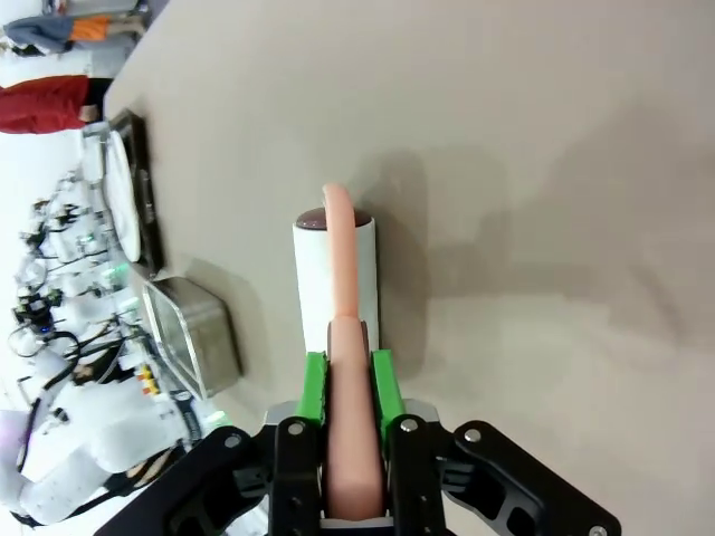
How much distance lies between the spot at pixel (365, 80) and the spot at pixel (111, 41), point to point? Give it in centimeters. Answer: 461.9 centimeters.
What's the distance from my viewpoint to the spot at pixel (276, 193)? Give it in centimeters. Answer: 29.2 centimeters.
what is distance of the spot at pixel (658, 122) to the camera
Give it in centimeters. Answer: 10.4 centimeters.
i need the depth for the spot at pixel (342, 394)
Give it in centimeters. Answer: 12.4 centimeters.
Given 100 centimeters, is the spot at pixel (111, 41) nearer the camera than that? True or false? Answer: False.
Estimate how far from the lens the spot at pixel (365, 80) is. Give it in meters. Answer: 0.197 meters.
